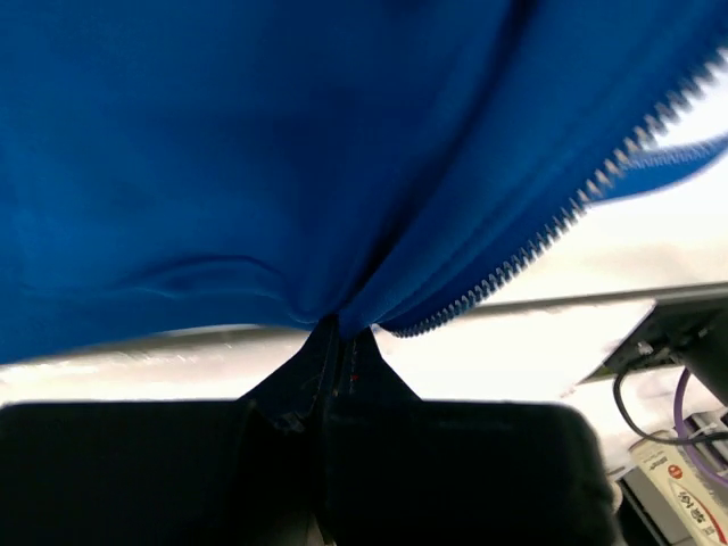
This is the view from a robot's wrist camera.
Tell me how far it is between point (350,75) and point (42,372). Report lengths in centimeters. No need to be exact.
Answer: Roughly 18 centimeters.
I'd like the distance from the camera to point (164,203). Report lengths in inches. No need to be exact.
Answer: Roughly 5 inches.
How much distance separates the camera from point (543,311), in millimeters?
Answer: Roughly 294 millimeters.
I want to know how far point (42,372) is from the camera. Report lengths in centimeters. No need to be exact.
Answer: Roughly 19 centimeters.
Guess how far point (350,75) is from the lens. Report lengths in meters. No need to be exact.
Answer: Roughly 0.13 meters.
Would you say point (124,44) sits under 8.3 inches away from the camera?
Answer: Yes.
